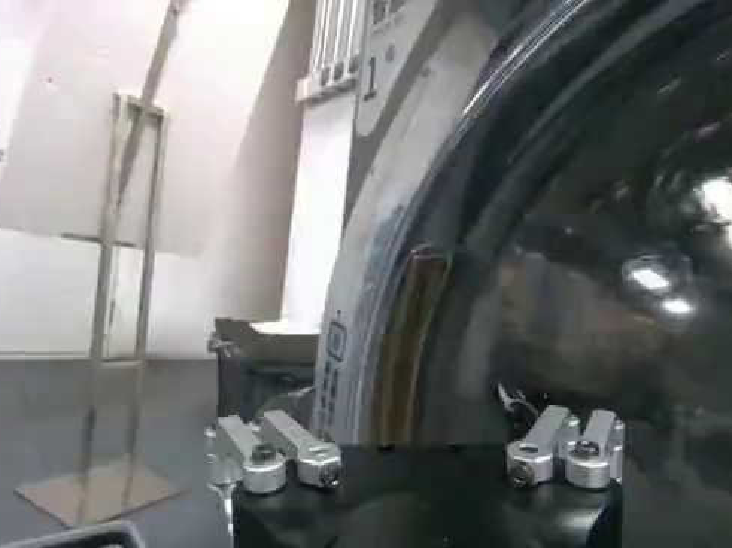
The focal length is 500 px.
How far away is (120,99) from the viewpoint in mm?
1329

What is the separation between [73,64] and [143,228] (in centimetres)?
43.7

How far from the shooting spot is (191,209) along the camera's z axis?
1503mm

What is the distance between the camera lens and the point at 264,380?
4.625ft

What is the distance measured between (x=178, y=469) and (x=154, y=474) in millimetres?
74

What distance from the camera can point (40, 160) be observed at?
1256 mm

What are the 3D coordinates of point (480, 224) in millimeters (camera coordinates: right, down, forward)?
(69, -30, 293)

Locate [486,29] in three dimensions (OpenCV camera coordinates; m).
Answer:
(0.069, -0.140, 0.282)

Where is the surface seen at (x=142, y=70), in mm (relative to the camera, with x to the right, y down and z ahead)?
(-597, -542, 1350)

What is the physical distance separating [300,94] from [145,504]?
5.323 ft

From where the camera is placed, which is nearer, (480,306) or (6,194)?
(480,306)

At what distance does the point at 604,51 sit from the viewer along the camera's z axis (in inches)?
9.11

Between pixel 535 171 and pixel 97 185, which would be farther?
pixel 97 185

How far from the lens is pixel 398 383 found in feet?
1.02

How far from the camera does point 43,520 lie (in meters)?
1.16

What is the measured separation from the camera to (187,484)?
4.565 feet

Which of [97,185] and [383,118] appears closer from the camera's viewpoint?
[383,118]

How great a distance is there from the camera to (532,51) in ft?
0.79

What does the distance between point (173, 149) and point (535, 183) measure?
4.467 feet

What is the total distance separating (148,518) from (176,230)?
0.78 metres

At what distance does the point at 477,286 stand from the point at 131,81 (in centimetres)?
134.8
